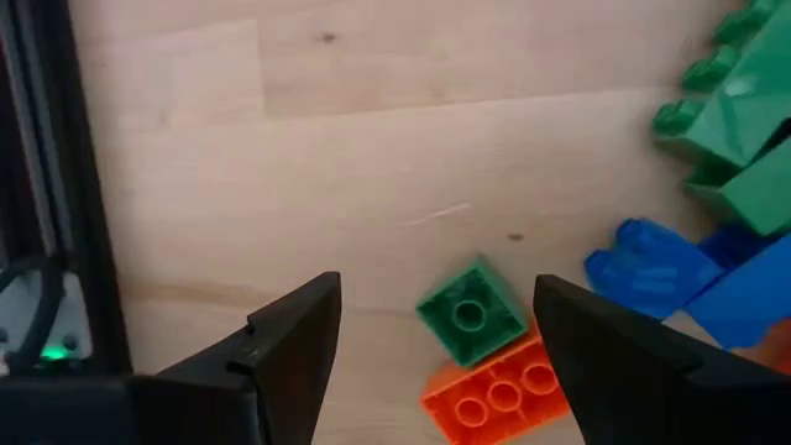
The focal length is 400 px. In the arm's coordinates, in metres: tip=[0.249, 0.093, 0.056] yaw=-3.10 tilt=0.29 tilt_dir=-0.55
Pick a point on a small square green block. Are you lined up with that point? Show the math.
Small square green block: pixel (469, 314)
Where the gripper would land: (461, 240)
Error right in the picture: about 0.006 m
Error up in the picture: about -0.025 m
Picture right, in the arm's axes = (cos(yaw), sin(yaw)) = (cos(-3.10), sin(-3.10)) = (-0.999, -0.042)
Picture up, in the arm's axes = (-sin(yaw), cos(yaw)) = (0.042, -0.999)
Move = error right * picture right + error up * picture up = 0.006 * (-0.999, -0.042) + (-0.025) * (0.042, -0.999) = (-0.007, 0.025) m
Target = tip + move = (0.249, 0.093) + (-0.007, 0.025) = (0.242, 0.118) m
Length of the move = sqrt((-0.007)^2 + 0.025^2) = 0.026 m
Lined up (within 0.02 m)? 0.026 >= 0.02, so no
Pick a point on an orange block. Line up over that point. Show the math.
Orange block: pixel (494, 389)
Where the gripper would land: (461, 240)
Error right in the picture: about 0.018 m
Error up in the picture: about -0.056 m
Picture right, in the arm's axes = (cos(yaw), sin(yaw)) = (cos(-3.10), sin(-3.10)) = (-0.999, -0.042)
Picture up, in the arm's axes = (-sin(yaw), cos(yaw)) = (0.042, -0.999)
Move = error right * picture right + error up * picture up = 0.018 * (-0.999, -0.042) + (-0.056) * (0.042, -0.999) = (-0.020, 0.055) m
Target = tip + move = (0.249, 0.093) + (-0.020, 0.055) = (0.229, 0.148) m
Length of the move = sqrt((-0.020)^2 + 0.055^2) = 0.059 m
Lined up before the move (within 0.02 m)? 0.059 >= 0.02, so no
